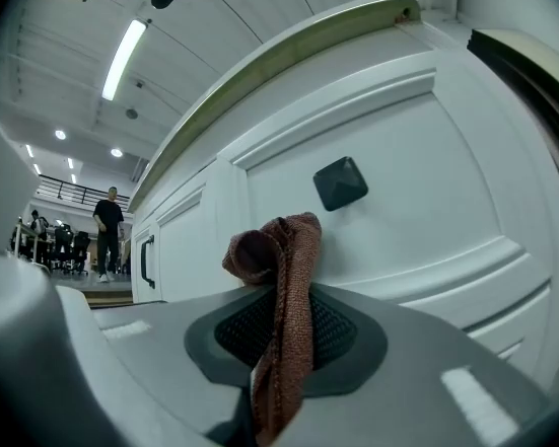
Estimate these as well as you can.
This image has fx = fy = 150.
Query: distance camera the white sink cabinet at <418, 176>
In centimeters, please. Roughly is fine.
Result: 8 cm
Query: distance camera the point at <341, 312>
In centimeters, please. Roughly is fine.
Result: 6 cm
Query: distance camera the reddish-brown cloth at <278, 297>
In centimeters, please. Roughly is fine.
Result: 9 cm
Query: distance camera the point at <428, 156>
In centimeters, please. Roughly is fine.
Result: 7 cm
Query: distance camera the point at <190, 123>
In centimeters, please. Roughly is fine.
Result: 23 cm
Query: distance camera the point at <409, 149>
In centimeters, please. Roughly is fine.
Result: 8 cm
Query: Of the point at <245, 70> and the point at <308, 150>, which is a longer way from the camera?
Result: the point at <245, 70>
